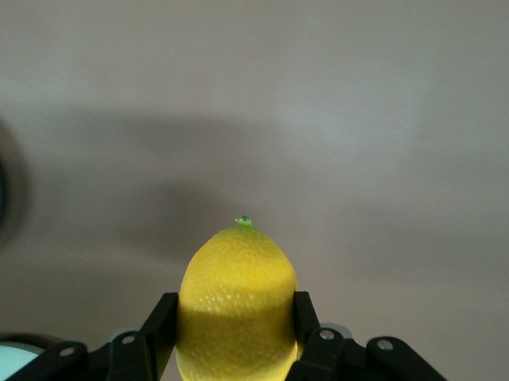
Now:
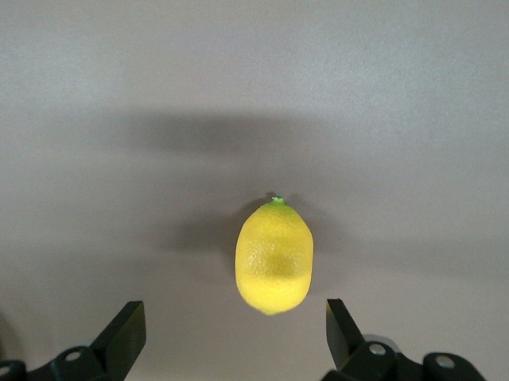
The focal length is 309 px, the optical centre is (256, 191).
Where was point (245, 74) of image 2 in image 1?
[351, 183]
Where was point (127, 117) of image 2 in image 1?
[247, 209]
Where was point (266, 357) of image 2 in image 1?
out of view
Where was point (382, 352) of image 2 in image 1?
on the gripper
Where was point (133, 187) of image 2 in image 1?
hidden
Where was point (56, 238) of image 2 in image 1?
hidden
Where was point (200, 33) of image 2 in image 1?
[319, 151]
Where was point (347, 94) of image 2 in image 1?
[427, 203]
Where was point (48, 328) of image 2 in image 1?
out of view
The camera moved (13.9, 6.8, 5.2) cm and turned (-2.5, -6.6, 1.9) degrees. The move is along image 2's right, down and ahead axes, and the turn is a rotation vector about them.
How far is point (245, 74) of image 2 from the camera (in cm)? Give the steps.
Match in image 1: (351, 183)
Lens distortion: small
With the camera's turn undone = (351, 183) rotated by (2.5, 6.6, -1.9) degrees = (391, 165)
Disparity in x = 391 - 245 = 146 px
Pixels from centre = 391 - 256 = 135 px
Depth = (focal length * move right - pixels from centre * move ahead) / disparity = (309 * 13.9 - 135 * 5.2) / 146 = (4295.1 - 702) / 146 = 3593.1 / 146 = 24.6 cm
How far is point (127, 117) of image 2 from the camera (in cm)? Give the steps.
Match in image 1: (247, 209)
Lens distortion: small
With the camera's turn undone = (247, 209) rotated by (2.5, 6.6, -1.9) degrees = (283, 195)
Disparity in x = 283 - 127 = 156 px
Pixels from centre = 283 - 256 = 27 px
Depth = (focal length * move right - pixels from centre * move ahead) / disparity = (309 * 13.9 - 27 * 5.2) / 156 = (4295.1 - 140.4) / 156 = 4154.7 / 156 = 26.6 cm
